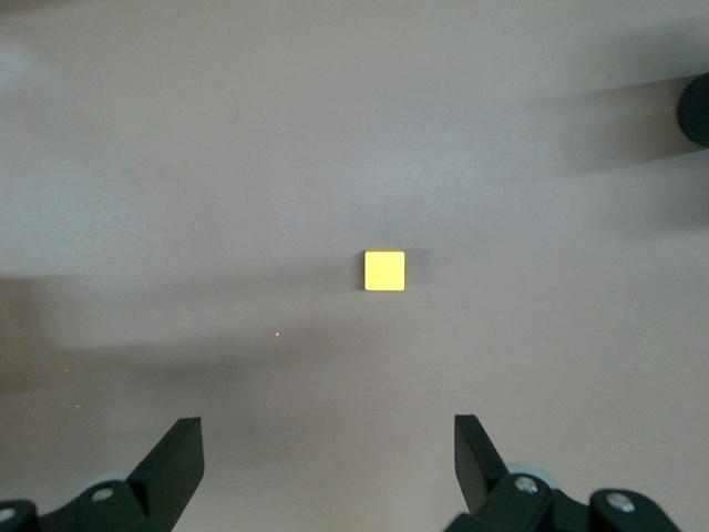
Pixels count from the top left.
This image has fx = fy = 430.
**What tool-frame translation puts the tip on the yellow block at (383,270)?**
0.049 m to the right, 0.010 m up, 0.395 m forward.

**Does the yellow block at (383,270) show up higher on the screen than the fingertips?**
Yes.

